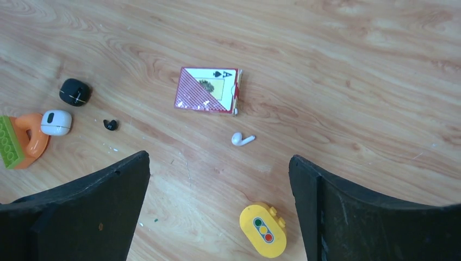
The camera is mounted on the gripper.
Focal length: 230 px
[request] how far do the fingers have to go forward to get to the white earbud
Report lengths in mm.
[reply] 112
[request] For the yellow traffic-light brick, what's the left/right correction for the gripper? Report lengths in mm. Positive means right.
[reply] 47
[request] Please say if the white earbud is on the left or right of the tool.
[reply] right
